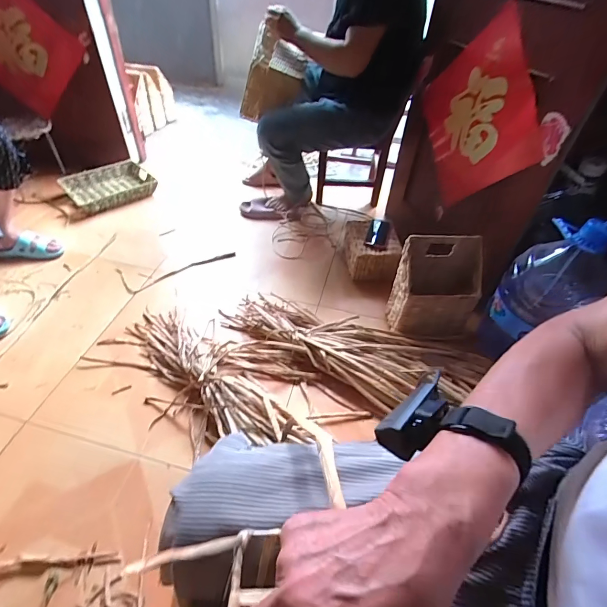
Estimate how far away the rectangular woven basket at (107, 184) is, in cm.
161.1
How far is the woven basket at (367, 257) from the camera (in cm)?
132.5
